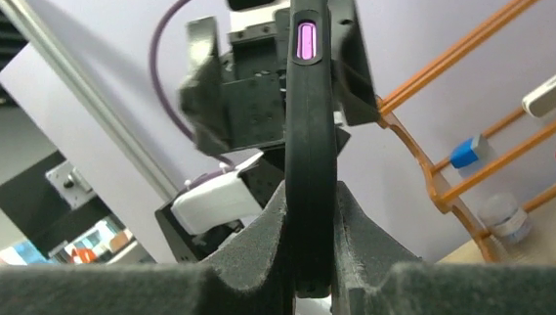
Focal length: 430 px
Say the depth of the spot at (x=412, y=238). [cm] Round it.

78

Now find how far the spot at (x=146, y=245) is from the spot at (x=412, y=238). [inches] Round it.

25

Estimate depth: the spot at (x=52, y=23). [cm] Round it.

83

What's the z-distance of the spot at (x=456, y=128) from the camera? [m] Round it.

0.71

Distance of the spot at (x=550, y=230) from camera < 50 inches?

yes

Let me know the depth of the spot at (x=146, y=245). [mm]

1071

